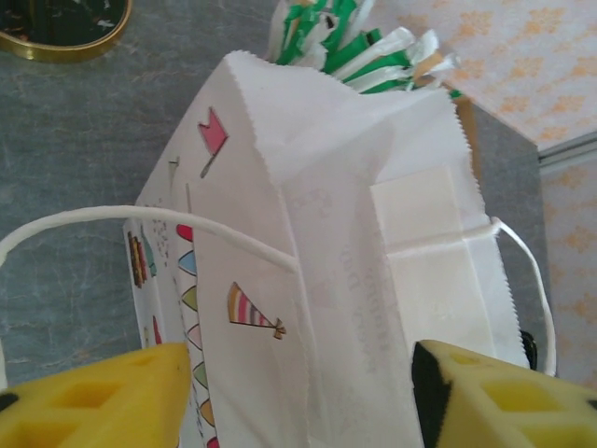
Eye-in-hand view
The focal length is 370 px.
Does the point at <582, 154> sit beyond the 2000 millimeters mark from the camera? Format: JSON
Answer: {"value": false}
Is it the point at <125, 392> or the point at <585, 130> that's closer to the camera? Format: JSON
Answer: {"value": "point at <125, 392>"}
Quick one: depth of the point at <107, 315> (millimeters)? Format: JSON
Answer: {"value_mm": 317}
